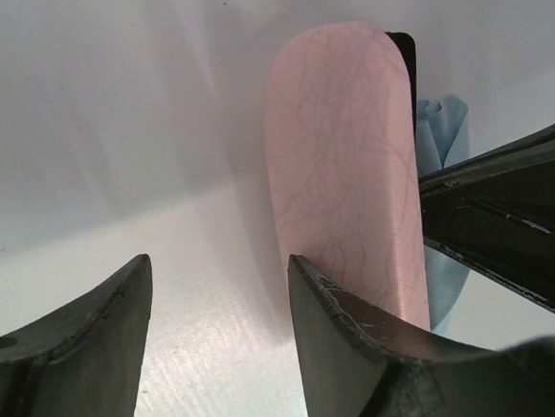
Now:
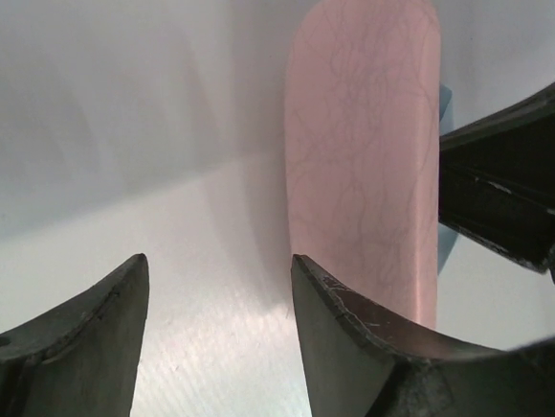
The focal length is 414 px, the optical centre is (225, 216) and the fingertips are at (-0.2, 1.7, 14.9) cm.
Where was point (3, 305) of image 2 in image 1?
[0, 319]
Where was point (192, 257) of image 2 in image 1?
[194, 283]
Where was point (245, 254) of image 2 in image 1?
[249, 281]
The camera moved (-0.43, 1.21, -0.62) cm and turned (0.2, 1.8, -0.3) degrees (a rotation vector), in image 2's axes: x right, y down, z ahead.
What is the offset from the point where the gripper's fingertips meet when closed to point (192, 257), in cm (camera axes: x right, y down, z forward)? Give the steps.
In image 1: (194, 283)
Lens distortion: small
Without the rotation = (194, 283) rotated by (-0.2, -1.8, 0.3) degrees = (181, 284)
Parallax in y = 284 − 257 = 27 px
Pixels from centre = 284 − 216 = 68 px
Depth = (focal length × move down − pixels from centre × move ahead) / parallax = (414 × 1.21 − 68 × (-0.62)) / 27 = (500.94 − (-42.16)) / 27 = 543.1 / 27 = 20.1 cm
Right of the camera = (x − centre x) × depth / focal length = (192 − 225) × 20.1 / 414 = -1.6 cm
Down from the camera = (y − centre y) × depth / focal length = (257 − 216) × 20.1 / 414 = 2.0 cm
Offset = (right, down, depth) − fingertips = (-1.6, 2.0, 20.1) − (-0.2, 1.7, 14.9) = (-1.4, 0.3, 5.2) cm
Would the fingertips close on that exact spot? no
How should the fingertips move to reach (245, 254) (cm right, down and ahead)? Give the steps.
In image 1: (249, 281)
Lens distortion: small
Without the rotation = (249, 281) rotated by (-0.2, -1.8, 0.3) degrees = (236, 282)
Parallax in y = 282 − 254 = 28 px
Pixels from centre = 282 − 216 = 66 px
Depth = (focal length × move down − pixels from centre × move ahead) / parallax = (414 × 1.21 − 66 × (-0.62)) / 28 = (500.94 − (-40.92)) / 28 = 541.86 / 28 = 19.4 cm
Right of the camera = (x − centre x) × depth / focal length = (245 − 225) × 19.4 / 414 = 0.9 cm
Down from the camera = (y − centre y) × depth / focal length = (254 − 216) × 19.4 / 414 = 1.8 cm
Offset = (right, down, depth) − fingertips = (0.9, 1.8, 19.4) − (-0.2, 1.7, 14.9) = (1.1, 0.1, 4.5) cm
Would the fingertips close on that exact spot? no
